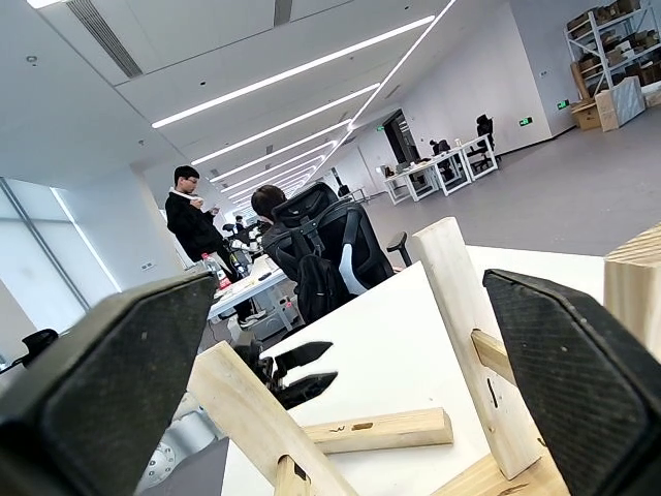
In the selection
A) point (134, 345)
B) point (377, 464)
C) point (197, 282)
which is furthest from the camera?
point (377, 464)

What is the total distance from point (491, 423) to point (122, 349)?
0.940ft

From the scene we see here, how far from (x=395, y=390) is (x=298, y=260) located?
923 mm

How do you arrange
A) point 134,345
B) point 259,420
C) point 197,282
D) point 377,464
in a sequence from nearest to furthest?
point 134,345
point 197,282
point 259,420
point 377,464

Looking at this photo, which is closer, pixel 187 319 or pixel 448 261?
pixel 187 319

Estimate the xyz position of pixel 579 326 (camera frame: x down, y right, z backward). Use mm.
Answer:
(12, 45, -61)

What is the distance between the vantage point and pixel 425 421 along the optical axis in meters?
0.354

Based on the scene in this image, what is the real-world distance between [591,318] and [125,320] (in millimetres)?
90

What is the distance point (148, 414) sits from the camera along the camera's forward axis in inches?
2.60

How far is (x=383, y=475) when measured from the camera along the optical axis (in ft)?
1.125

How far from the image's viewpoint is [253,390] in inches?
9.19

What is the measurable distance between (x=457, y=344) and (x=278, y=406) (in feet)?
0.494

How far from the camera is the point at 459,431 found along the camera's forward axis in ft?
1.154

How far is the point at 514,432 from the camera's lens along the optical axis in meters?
0.265

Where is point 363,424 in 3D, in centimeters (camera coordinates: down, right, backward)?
(20.6, 2.3, -39.8)

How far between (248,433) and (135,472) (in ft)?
0.616

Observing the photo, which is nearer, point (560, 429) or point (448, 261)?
point (560, 429)

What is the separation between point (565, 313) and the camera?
6.4 cm

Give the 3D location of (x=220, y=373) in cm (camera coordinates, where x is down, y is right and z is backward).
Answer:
(8.1, -9.0, -22.7)

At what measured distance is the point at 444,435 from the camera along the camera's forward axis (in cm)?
33.7

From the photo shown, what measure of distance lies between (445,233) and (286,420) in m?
0.193

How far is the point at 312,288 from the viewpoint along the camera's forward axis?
1.301 metres

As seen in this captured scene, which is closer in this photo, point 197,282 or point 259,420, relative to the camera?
point 197,282
